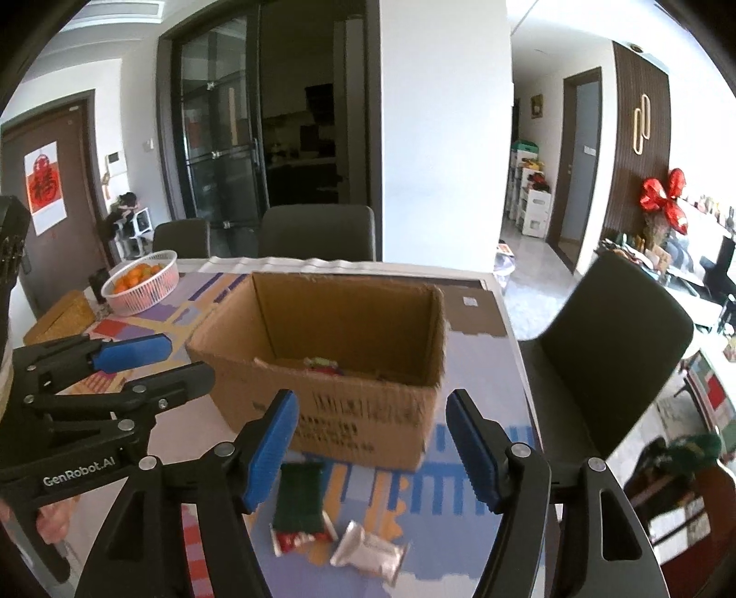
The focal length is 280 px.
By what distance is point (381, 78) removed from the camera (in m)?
0.942

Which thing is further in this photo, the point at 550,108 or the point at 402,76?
the point at 550,108

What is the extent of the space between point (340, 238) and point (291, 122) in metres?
3.219

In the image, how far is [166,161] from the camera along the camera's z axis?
1.359 meters

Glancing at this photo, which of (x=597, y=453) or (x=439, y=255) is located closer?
(x=597, y=453)

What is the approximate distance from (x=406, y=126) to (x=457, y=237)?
0.606 meters

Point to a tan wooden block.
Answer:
[60,318]

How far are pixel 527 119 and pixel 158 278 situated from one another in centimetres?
470.6

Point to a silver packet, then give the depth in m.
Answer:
(368, 552), 0.182 m

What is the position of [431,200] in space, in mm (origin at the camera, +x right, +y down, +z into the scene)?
(283, -559, 1262)

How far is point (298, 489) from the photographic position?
24.2 cm

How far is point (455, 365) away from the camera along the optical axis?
0.406 m

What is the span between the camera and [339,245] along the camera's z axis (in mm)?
793

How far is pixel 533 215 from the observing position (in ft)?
9.491

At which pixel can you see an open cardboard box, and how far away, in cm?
(359,414), 21.3 cm

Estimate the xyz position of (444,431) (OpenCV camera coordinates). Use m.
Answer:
(0.087, 0.138, 0.317)

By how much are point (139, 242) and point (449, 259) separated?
2.210m

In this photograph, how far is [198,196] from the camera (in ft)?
5.320

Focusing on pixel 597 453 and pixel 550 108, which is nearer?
pixel 597 453

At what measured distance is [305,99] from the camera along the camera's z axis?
2645 millimetres

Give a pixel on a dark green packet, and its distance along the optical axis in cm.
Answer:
(299, 497), 23.3 cm
